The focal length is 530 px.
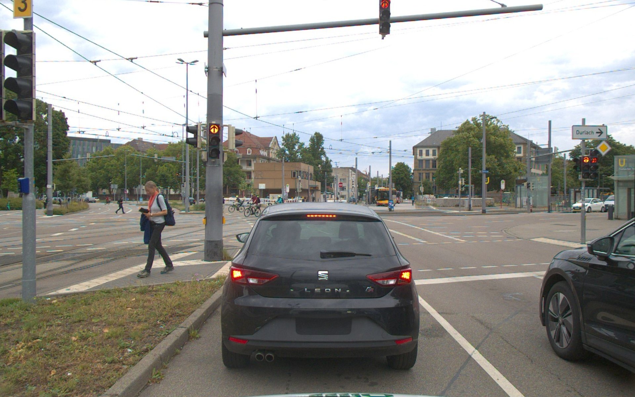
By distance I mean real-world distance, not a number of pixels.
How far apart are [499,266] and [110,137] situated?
98.1ft

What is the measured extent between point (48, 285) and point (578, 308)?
28.6ft

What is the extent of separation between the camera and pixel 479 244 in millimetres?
19395

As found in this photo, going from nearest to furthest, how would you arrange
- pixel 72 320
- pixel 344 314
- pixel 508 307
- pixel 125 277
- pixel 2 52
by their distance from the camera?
1. pixel 344 314
2. pixel 72 320
3. pixel 2 52
4. pixel 508 307
5. pixel 125 277

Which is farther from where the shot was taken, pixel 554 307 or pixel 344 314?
pixel 554 307

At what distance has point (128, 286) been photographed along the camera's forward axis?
8672 millimetres

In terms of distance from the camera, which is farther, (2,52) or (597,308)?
(2,52)

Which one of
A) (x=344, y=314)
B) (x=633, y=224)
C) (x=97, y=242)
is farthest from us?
(x=97, y=242)

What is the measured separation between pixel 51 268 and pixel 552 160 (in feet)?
162

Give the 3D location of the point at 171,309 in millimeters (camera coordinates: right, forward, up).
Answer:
(-1897, 6684, -1360)

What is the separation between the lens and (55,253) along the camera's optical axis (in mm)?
15712

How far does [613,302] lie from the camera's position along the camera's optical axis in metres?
4.44

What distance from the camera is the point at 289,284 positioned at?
416cm

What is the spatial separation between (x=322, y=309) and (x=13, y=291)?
23.5ft

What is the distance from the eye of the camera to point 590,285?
4.88 m

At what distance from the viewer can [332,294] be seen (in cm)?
417

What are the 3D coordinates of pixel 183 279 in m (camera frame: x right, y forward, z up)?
(-2.61, 9.97, -1.50)

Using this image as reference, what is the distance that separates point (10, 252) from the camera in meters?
16.1

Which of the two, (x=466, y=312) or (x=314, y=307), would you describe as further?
(x=466, y=312)

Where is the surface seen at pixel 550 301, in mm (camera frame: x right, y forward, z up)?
(2422, 5683, -1076)

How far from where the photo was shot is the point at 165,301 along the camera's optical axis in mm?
7237

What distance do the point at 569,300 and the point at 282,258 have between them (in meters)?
3.03

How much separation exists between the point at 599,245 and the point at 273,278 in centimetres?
275
